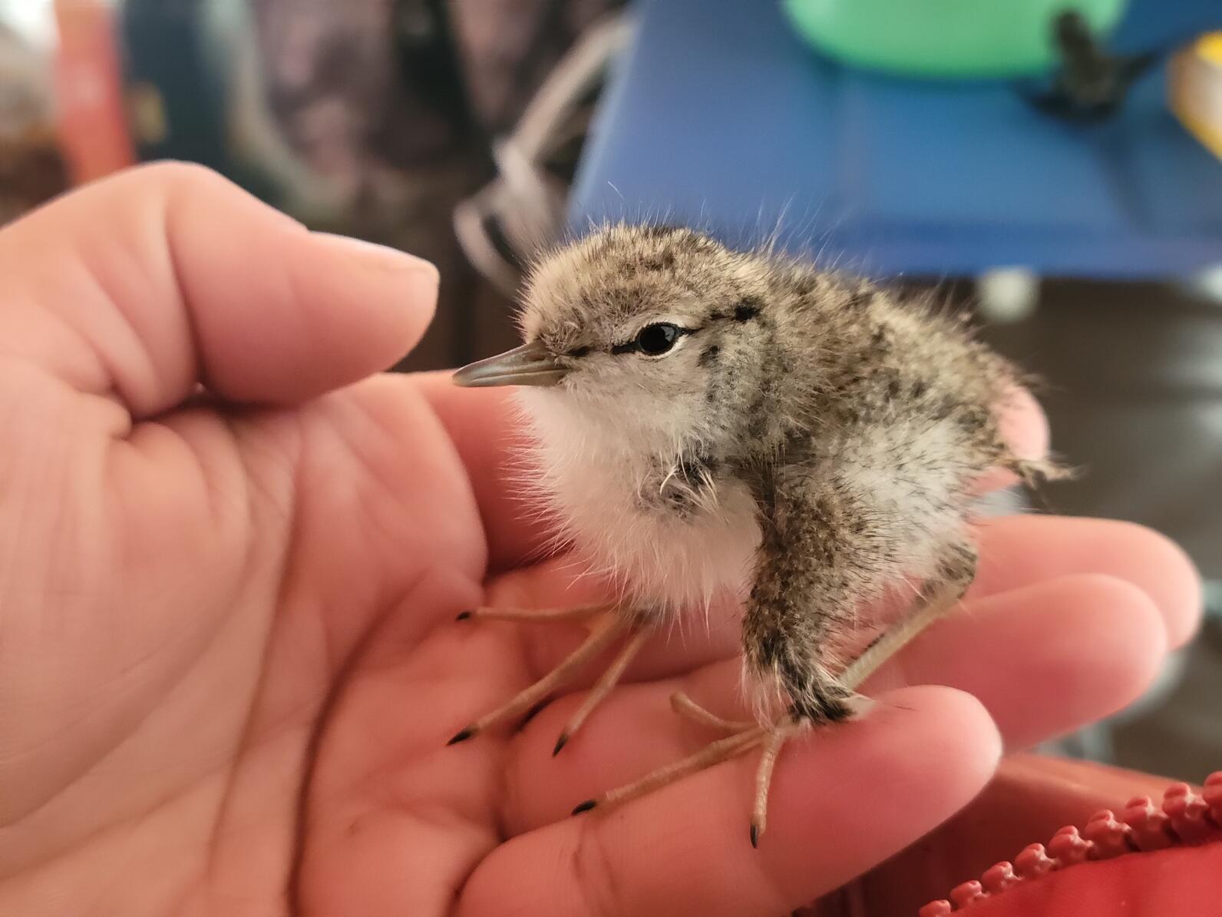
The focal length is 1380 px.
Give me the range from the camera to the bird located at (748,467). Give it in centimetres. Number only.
13.3
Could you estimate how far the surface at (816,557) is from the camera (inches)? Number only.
5.0
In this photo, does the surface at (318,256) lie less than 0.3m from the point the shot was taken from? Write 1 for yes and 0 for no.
1
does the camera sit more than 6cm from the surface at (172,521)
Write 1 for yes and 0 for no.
1
